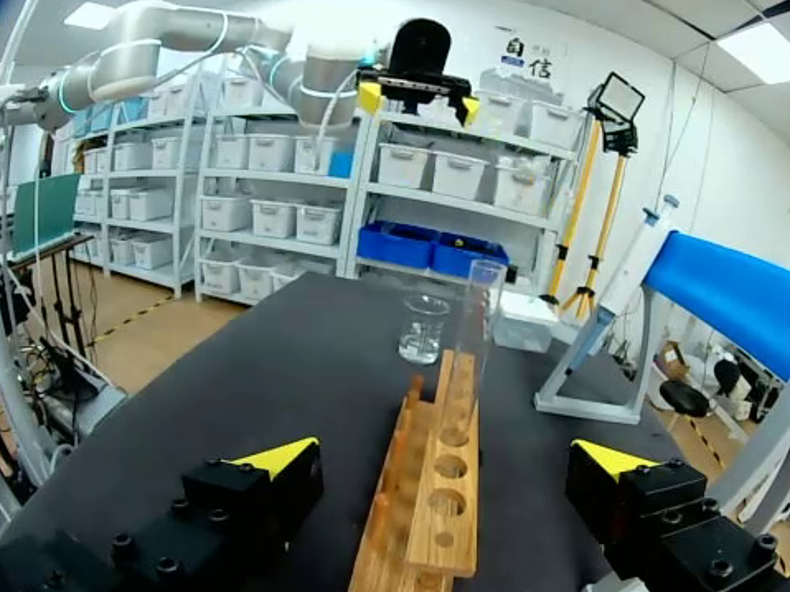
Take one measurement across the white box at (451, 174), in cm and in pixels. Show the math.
True size ≈ 25.1 cm
Edges: (434, 172), (480, 180)
Apparent size = √((480 − 434)² + (180 − 172)²) = 47 px
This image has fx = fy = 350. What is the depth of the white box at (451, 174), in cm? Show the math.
Distance = focal length × true size ÷ apparent size = 350 × 25.1 ÷ 47 = 186.9 cm
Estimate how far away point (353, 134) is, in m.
2.083
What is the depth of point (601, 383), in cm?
54.6
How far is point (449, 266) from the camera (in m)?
1.863
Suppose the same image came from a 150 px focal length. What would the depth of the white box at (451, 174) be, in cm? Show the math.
Distance = focal length × true size ÷ apparent size = 150 × 25.1 ÷ 47 = 80.1 cm
